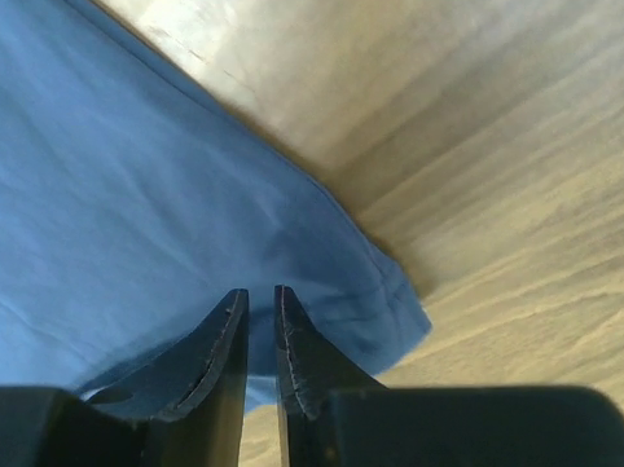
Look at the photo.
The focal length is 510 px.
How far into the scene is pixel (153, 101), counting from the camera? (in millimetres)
It's about 134 millimetres away.
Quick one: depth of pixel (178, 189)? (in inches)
Maybe 5.9 inches.
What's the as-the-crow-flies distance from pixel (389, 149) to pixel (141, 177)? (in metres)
That's roughly 0.072 metres.
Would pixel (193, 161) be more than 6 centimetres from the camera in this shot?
Yes
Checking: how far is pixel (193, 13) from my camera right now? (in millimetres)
Its depth is about 120 millimetres.
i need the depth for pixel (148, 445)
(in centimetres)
It's 5.9 centimetres away.
